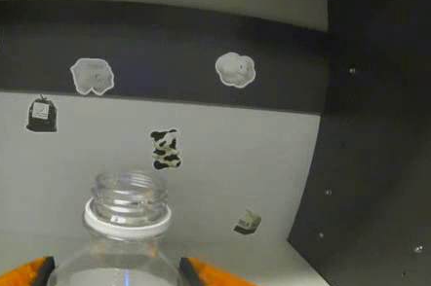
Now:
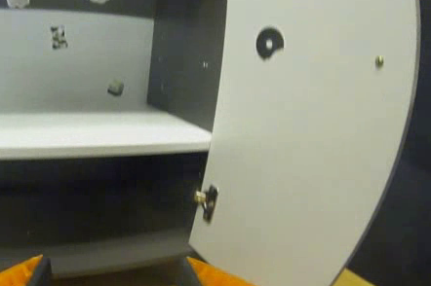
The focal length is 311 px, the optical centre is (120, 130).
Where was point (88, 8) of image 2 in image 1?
[215, 97]
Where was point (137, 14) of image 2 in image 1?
[295, 108]
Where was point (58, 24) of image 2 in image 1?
[164, 127]
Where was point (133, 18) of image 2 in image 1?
[287, 116]
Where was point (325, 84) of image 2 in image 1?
out of view
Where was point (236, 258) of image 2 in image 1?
out of view
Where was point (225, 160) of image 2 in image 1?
out of view
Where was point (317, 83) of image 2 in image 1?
out of view
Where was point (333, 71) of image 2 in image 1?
out of view
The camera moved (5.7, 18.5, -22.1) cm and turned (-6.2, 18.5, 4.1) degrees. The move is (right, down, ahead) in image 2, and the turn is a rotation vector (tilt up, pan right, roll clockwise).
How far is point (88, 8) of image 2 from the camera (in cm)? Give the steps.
Match in image 1: (215, 97)
Lens distortion: too large to triangulate
Depth by eye ≈ 55.7 cm
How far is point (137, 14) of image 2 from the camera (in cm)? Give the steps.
Match in image 1: (295, 108)
Lens distortion: too large to triangulate
Depth by eye ≈ 59.0 cm
